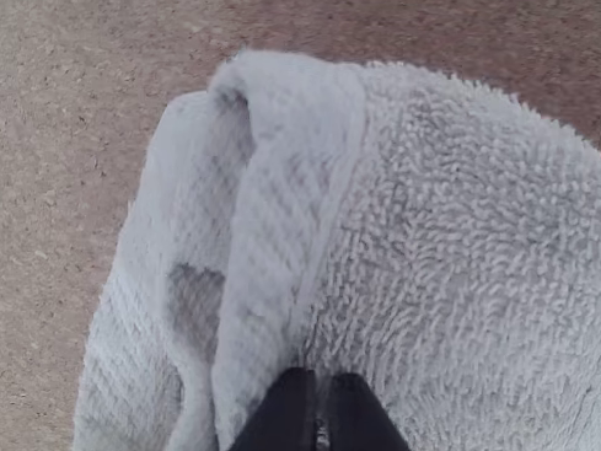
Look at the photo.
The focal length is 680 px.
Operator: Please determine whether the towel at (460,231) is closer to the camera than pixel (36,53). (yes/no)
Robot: yes
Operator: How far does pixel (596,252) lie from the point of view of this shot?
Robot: 12 cm
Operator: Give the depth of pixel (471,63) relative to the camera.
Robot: 14 cm
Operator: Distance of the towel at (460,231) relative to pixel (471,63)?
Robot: 4 cm
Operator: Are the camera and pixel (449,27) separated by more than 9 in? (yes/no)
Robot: no
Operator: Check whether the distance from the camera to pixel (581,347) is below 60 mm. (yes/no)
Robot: no
